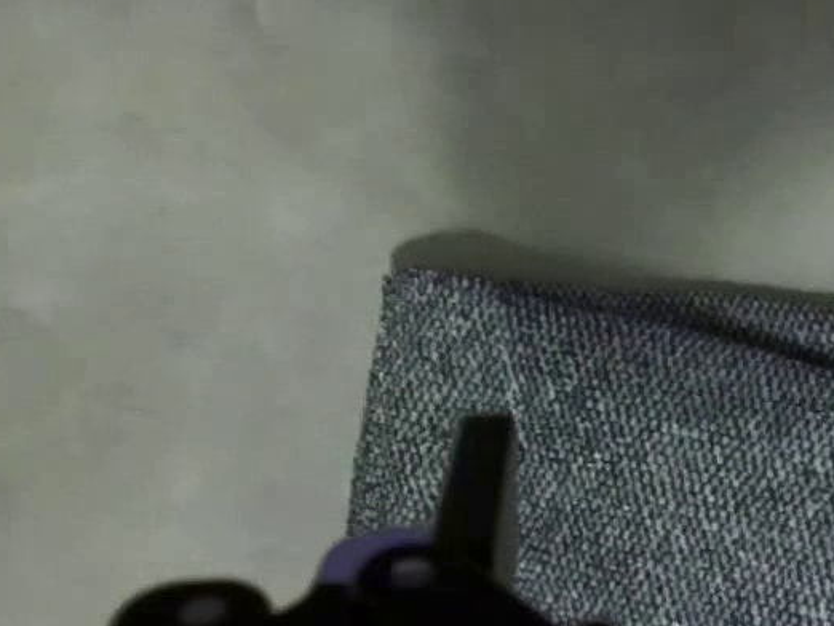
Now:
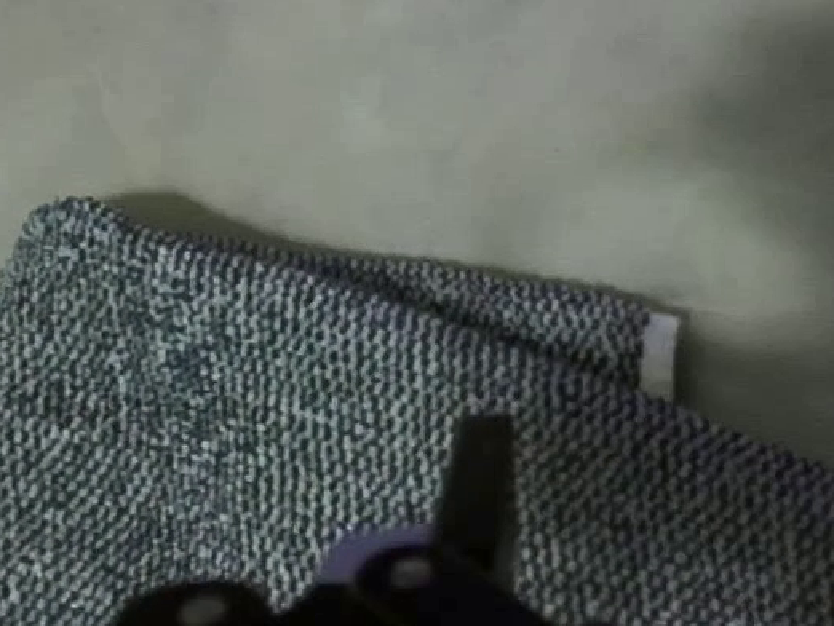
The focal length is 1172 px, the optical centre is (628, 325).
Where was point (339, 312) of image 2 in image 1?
[699, 357]
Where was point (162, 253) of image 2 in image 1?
[544, 321]
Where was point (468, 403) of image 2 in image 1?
[808, 417]
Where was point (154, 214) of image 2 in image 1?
[459, 250]
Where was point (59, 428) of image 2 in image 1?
hidden
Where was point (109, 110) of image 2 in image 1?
[394, 159]
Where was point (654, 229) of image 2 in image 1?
out of view
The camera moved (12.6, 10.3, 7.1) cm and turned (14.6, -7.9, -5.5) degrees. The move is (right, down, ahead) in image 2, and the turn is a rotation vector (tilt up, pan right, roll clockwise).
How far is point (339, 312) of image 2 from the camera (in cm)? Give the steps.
Same point in image 1: (699, 357)
Lens distortion: small
Without the rotation = (699, 357) rotated by (-14.6, 7.9, 5.5) degrees = (852, 684)
Shift in x = 852 − 339 = 513 px
Pixels from centre = 852 − 628 = 224 px
Depth = (focal length × move right − pixels from centre × move ahead) ÷ shift = (1172 × 12.6 − 224 × 7.1) ÷ 513 = (14767.2 − 1590.4) ÷ 513 = 13176.8 ÷ 513 = 25.7 cm
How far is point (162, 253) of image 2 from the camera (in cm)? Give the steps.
Same point in image 1: (544, 321)
Lens distortion: small
Without the rotation = (544, 321) rotated by (-14.6, 7.9, 5.5) degrees = (692, 625)
Shift in x = 692 − 162 = 530 px
Pixels from centre = 692 − 628 = 64 px
Depth = (focal length × move right − pixels from centre × move ahead) ÷ shift = (1172 × 12.6 − 64 × 7.1) ÷ 530 = (14767.2 − 454.4) ÷ 530 = 14312.8 ÷ 530 = 27.0 cm
